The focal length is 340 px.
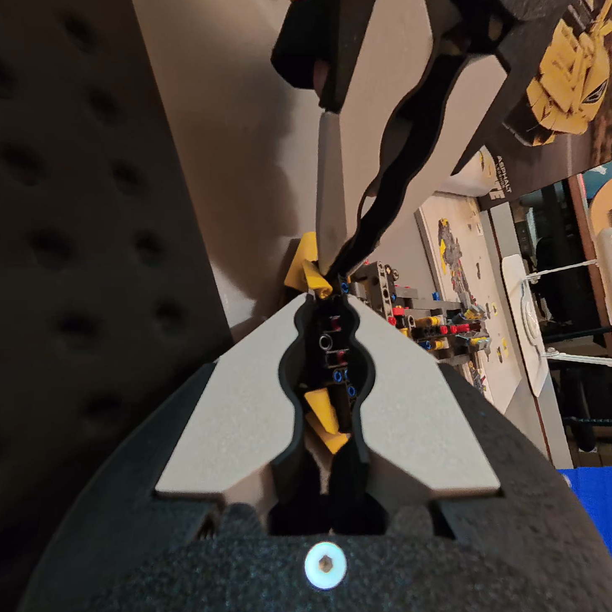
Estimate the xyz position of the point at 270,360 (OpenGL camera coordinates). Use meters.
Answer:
(-0.010, -0.016, -0.096)

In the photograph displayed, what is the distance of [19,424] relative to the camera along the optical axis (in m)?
0.08

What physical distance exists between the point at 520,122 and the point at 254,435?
0.51 meters

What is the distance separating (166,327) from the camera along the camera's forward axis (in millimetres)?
106

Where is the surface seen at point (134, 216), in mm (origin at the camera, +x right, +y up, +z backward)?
(-51, 26, -108)

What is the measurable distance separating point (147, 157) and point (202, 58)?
0.285 ft

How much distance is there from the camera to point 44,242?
9.1 centimetres

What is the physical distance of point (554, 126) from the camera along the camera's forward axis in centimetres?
39.7

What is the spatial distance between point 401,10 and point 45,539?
6.80 inches

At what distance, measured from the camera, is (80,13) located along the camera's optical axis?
0.11 metres

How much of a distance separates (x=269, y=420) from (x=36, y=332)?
0.06 meters

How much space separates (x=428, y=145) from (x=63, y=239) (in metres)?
0.13

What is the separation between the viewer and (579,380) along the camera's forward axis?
77.03 inches

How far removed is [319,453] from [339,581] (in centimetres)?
12.2

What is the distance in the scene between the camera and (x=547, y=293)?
189.6 centimetres

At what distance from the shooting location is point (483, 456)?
0.06 m

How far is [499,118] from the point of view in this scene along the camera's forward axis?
5.71 inches

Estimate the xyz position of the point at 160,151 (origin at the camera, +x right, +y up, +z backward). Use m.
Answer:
(-0.048, 0.050, -0.122)
